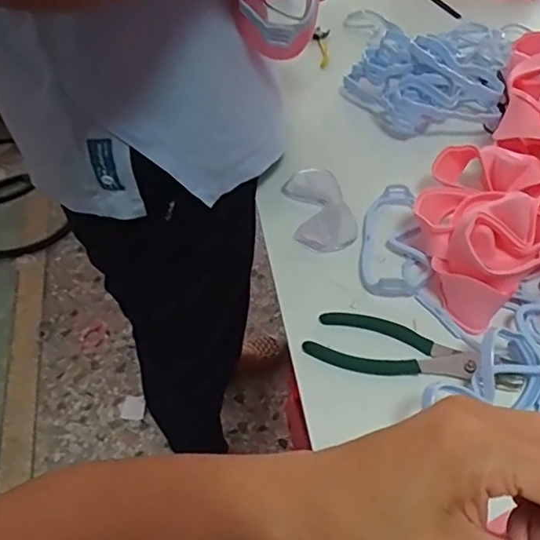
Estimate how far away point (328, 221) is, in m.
0.657
